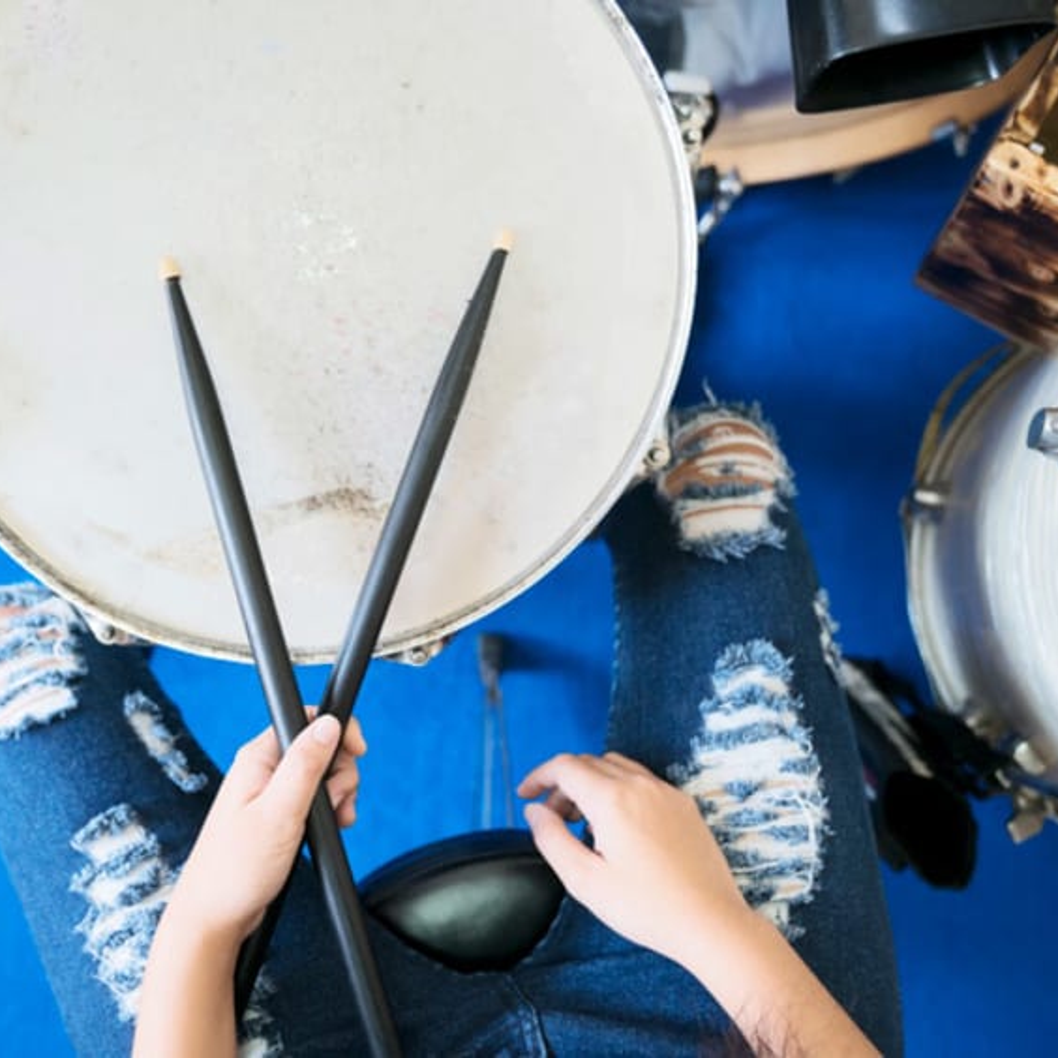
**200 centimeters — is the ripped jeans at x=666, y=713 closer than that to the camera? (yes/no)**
Yes.

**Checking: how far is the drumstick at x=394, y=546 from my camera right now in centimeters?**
68.4 centimeters.

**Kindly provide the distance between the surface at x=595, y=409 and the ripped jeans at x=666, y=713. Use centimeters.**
19.4 centimeters.

